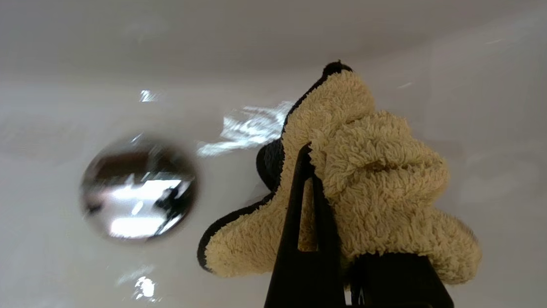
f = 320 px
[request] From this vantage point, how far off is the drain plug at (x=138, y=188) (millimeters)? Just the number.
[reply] 207
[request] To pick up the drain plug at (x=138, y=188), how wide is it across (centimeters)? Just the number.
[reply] 7.3
